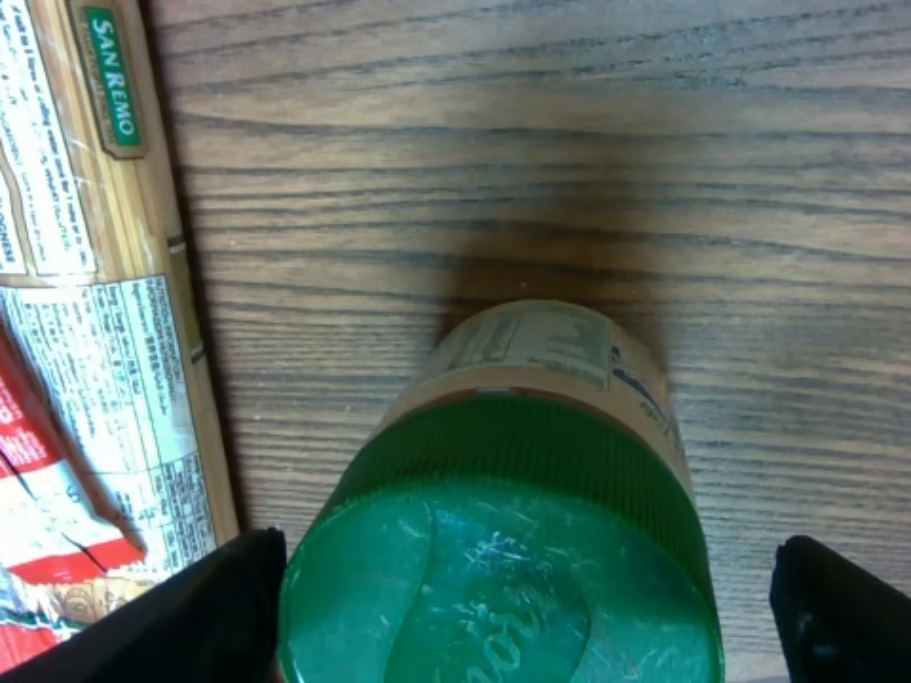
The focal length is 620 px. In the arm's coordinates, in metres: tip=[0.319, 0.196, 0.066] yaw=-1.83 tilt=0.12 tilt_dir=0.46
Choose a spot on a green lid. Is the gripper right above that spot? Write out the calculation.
Green lid: at (498, 566)
Going straight down, the gripper lands at: (532, 564)
Gap right in the picture: about -0.004 m
Gap up in the picture: about 0.009 m
Picture right, in the arm's axes = (cos(yaw), sin(yaw)) = (cos(-1.83), sin(-1.83)) = (-0.256, -0.967)
Picture up, in the arm's axes = (-sin(yaw), cos(yaw)) = (0.967, -0.256)
Move = gap right * picture right + gap up * picture up = -0.004 * (-0.256, -0.967) + 0.009 * (0.967, -0.256) = (0.010, 0.002) m
New position = tip + move = (0.319, 0.196) + (0.010, 0.002) = (0.329, 0.198) m
Distance to move = sqrt(0.010^2 + 0.002^2) = 0.010 m
Lined up (within 0.02 m)? 0.010 < 0.02, so yes
